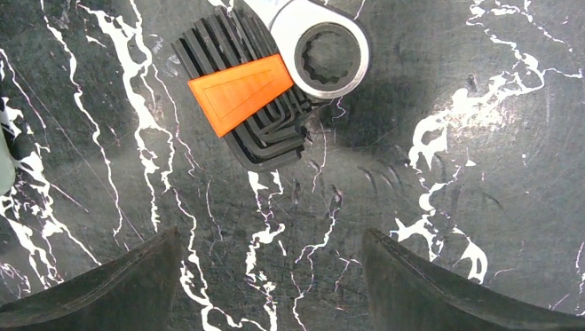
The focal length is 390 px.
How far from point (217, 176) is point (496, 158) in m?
0.142

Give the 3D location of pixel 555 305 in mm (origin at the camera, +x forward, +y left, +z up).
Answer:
(210, -142, -76)

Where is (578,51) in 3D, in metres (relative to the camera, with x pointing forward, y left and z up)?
(0.159, -0.113, 0.045)

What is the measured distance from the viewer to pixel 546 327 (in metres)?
0.048

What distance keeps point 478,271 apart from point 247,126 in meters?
0.147

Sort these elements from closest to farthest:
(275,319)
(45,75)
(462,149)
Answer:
(462,149) < (45,75) < (275,319)

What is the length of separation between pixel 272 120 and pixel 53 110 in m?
0.137

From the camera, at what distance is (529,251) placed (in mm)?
199

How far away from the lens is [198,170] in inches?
8.67

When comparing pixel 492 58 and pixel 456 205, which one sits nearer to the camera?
pixel 492 58

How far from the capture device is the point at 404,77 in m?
0.176

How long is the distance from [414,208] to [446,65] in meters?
0.073

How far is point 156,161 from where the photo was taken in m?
0.223

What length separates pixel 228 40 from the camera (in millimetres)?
178

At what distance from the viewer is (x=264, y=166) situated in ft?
0.659

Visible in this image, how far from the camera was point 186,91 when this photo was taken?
0.200 metres

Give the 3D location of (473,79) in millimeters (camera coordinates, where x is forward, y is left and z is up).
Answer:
(171, -78, 37)

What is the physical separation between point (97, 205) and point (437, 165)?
211 millimetres

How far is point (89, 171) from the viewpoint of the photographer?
23.8 centimetres

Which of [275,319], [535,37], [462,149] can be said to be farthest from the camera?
[275,319]

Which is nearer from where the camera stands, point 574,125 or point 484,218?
point 574,125

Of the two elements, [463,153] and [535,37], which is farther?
[463,153]
